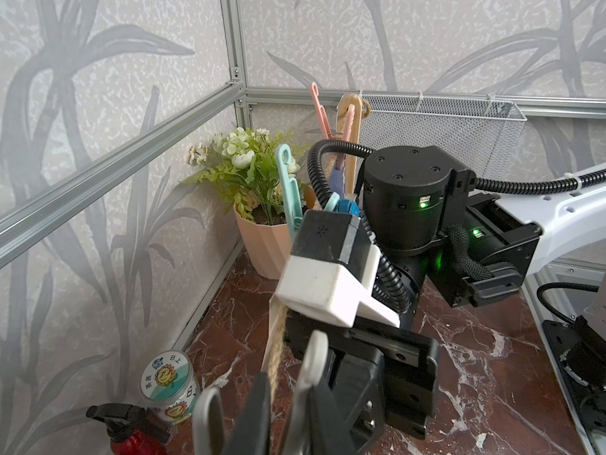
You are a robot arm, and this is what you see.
Along the viewing direction, how far away is the surface at column 515, row 452? Tell me briefly.
Somewhere near 48.1 centimetres.
Quick check: how far is the surface at column 515, row 452 from the surface at column 217, row 345? Tell me briefly.
They're about 54.2 centimetres apart.
Depth check: is the surface at column 530, row 301 in front of the surface at column 101, row 228 from the camera's point of view? (yes/no)
No.
What's the range from the camera to the surface at column 234, row 4? Tell me briefly.
Looks like 62.8 centimetres.
As seen in the photo, which lies farther from the camera: the surface at column 11, row 47 or the surface at column 217, row 345? Tell me briefly.
The surface at column 217, row 345 is further.
how far away is the surface at column 485, row 93 from the camera in this shot
Tell me briefly.
Estimated at 63.4 centimetres.
